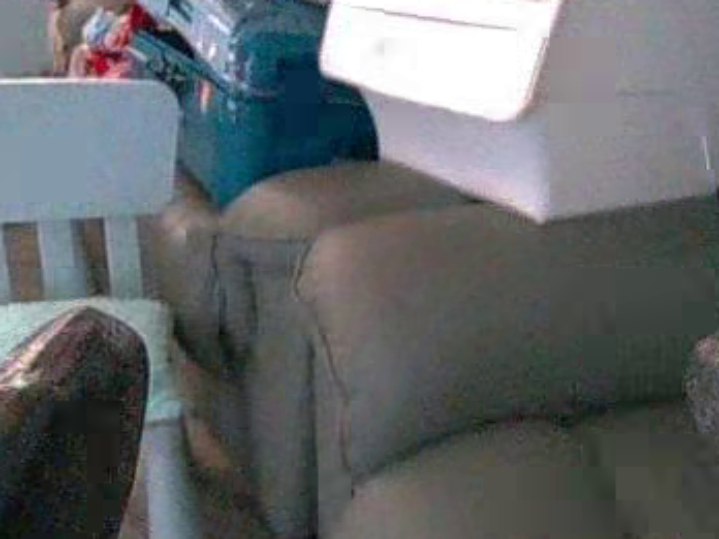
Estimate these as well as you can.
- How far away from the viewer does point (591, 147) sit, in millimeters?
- Approx. 819 millimeters.
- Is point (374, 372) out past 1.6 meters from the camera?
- No.
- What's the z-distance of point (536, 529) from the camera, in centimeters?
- Approx. 61.7 centimeters.
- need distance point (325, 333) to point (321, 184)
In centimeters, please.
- Approx. 23.7 centimeters.
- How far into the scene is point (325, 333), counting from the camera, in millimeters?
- Approx. 741 millimeters.
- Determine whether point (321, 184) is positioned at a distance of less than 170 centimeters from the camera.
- Yes.
